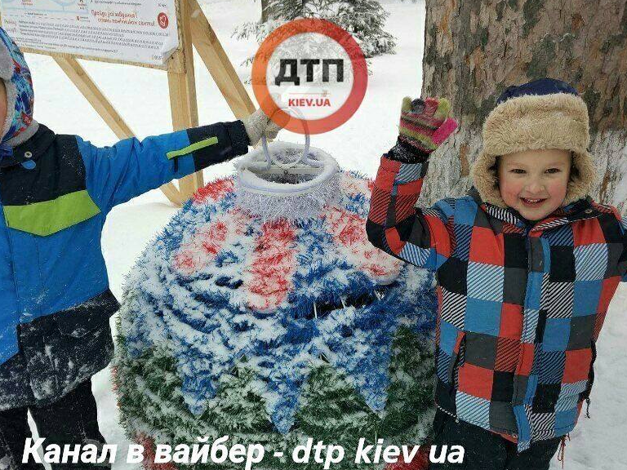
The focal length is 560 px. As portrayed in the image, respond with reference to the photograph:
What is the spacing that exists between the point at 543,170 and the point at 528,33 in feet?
2.02

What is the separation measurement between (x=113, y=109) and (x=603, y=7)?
11.9ft

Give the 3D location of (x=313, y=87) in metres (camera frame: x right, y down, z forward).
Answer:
(0.00, -0.37, 1.40)

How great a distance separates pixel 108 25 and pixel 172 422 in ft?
9.22

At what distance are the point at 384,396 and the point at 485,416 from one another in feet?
0.94

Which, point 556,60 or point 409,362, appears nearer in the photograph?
point 409,362

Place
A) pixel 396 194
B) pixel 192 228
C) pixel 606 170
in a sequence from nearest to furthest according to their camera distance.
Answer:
pixel 396 194
pixel 192 228
pixel 606 170

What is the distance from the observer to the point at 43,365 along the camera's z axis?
1559 mm

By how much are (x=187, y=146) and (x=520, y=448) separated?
127 centimetres

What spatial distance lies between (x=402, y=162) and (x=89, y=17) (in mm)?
2991

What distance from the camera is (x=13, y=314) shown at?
1.53 m

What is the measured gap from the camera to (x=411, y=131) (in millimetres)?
1341

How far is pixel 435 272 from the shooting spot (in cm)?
158

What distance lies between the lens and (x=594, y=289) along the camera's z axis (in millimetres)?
1462

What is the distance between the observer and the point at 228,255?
4.98 feet

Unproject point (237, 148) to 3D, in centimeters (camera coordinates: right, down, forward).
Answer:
(-24, -27, 173)

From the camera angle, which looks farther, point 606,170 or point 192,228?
point 606,170

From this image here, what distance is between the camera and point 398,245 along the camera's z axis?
1.42 m

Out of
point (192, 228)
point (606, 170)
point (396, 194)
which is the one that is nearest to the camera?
point (396, 194)

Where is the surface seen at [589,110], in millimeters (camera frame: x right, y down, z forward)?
(932, -421, 1918)

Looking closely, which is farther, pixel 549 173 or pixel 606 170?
pixel 606 170

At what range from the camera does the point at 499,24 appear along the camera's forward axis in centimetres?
179

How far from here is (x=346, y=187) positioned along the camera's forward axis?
1.79 meters
